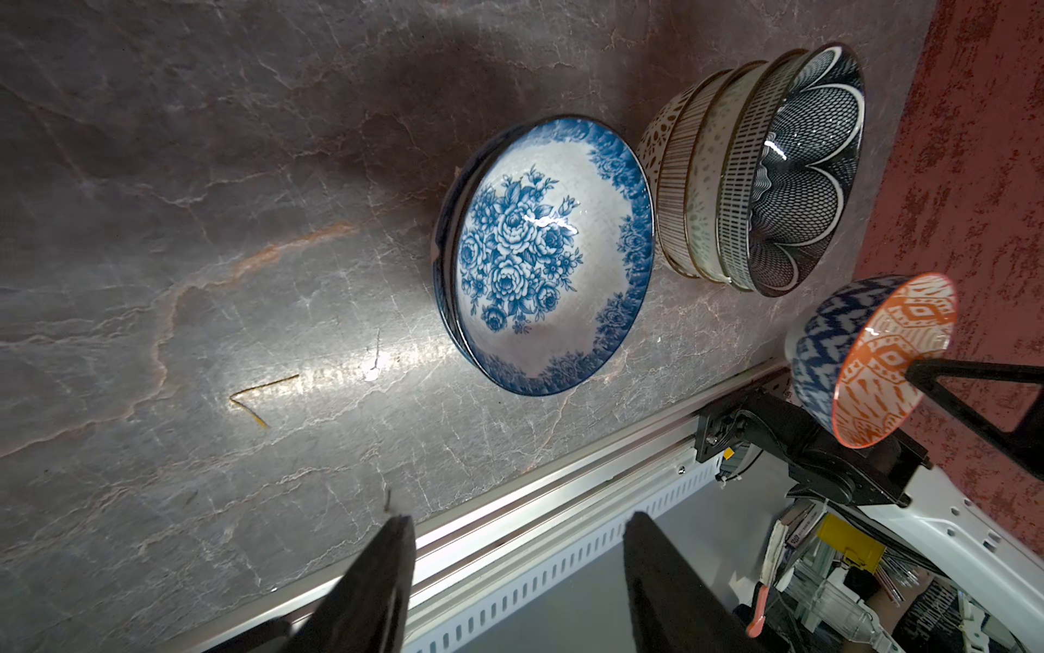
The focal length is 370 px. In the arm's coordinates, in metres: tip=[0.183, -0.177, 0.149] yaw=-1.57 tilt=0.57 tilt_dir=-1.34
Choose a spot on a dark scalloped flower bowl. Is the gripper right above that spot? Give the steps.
Dark scalloped flower bowl: at (791, 169)
Going straight down, the gripper lands at: (386, 345)
Error right in the image ≈ 0.239 m
Error up in the image ≈ 0.086 m
Image right, in the arm's axes = (cos(yaw), sin(yaw)) = (cos(-1.57), sin(-1.57)) = (0.001, -1.000)
Image up, in the arm's axes = (-sin(yaw), cos(yaw)) = (1.000, 0.001)
Move = error right × image right + error up × image up = 0.239 × (0.001, -1.000) + 0.086 × (1.000, 0.001) = (0.086, -0.239) m
New position = tip + move = (0.183, -0.177) + (0.086, -0.239) = (0.269, -0.416) m
Length of the move = √(0.086² + (-0.239)²) = 0.254 m
Lined up (within 0.02 m)? 0.254 ≥ 0.02, so no
